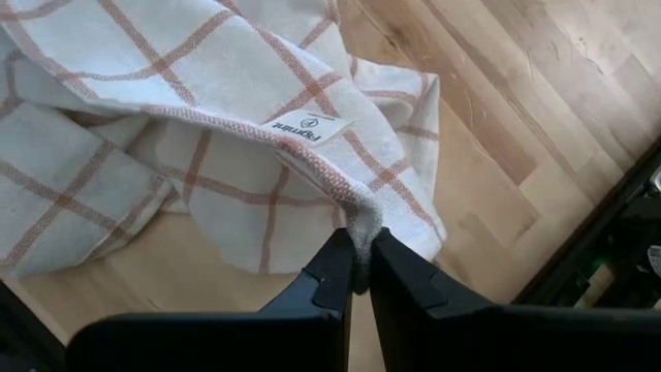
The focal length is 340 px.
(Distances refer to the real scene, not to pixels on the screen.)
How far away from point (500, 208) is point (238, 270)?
0.687 feet

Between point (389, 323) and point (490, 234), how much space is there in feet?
0.724

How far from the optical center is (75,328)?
0.215m

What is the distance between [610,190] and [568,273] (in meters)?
0.089

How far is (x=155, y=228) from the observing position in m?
0.228

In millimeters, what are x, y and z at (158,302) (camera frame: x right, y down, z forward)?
(-115, 77, 224)

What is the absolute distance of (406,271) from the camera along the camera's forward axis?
73 millimetres

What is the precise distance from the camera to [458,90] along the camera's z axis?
272 millimetres

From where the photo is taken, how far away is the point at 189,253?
0.230 m

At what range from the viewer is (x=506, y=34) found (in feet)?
0.930

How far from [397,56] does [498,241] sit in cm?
16.9

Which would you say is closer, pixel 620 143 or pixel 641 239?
pixel 641 239

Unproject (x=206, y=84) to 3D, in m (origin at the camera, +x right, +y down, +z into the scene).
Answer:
(-0.074, -0.062, 0.199)

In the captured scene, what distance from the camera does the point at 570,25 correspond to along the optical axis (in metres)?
0.295

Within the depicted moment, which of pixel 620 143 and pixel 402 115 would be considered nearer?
pixel 402 115

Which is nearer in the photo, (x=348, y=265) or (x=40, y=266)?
(x=348, y=265)

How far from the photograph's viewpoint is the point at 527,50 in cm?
28.5
